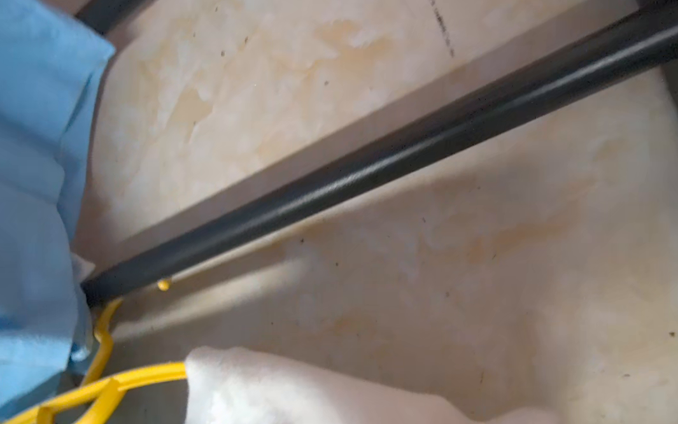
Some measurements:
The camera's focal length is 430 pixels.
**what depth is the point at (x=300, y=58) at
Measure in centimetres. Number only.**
25.5

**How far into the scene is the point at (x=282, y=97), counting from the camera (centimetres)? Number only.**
25.9

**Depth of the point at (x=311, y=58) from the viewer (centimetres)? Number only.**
25.1

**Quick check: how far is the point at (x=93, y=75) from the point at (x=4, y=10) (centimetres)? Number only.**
5.6

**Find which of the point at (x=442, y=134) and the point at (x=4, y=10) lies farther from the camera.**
point at (x=4, y=10)

